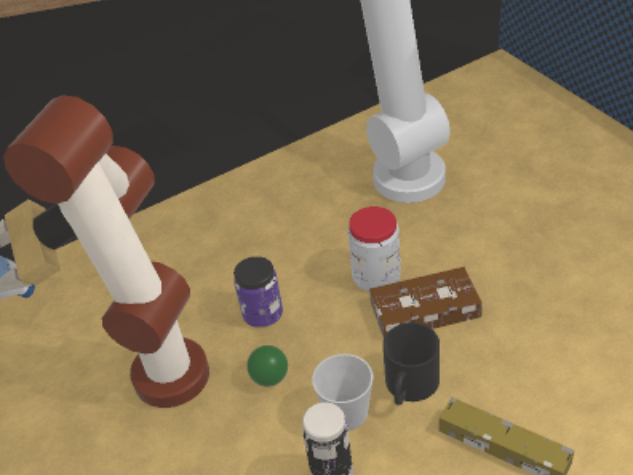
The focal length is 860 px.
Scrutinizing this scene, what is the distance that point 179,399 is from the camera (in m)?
1.375

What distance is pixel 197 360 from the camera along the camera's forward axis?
140.9 centimetres

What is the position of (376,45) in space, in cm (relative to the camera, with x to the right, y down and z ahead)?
(10.6, -33.9, 153.0)

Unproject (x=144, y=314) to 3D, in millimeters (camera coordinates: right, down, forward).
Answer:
(-248, 111, 1249)

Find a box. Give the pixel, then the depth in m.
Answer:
(427, 301), 1.448 m

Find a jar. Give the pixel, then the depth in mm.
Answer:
[258,291], 1427 mm

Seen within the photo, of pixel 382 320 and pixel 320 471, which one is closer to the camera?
pixel 320 471

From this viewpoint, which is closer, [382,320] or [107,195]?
[107,195]

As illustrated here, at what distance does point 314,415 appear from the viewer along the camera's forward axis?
118.1 cm

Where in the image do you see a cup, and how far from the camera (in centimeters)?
(346, 386), 135.0 centimeters

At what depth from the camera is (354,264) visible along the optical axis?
4.925 ft

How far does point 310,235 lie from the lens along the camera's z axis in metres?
1.648

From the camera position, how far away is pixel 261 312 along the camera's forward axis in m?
1.460

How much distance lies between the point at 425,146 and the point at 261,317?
45.7 cm

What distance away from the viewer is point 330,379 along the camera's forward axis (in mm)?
1333

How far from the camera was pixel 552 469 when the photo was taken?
1.200m

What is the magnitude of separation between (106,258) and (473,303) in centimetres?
60.8

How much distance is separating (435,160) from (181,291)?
0.647 meters

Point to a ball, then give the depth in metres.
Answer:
(267, 365), 1.355 metres

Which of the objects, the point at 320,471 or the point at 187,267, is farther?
the point at 187,267

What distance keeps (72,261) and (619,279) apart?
1011 millimetres
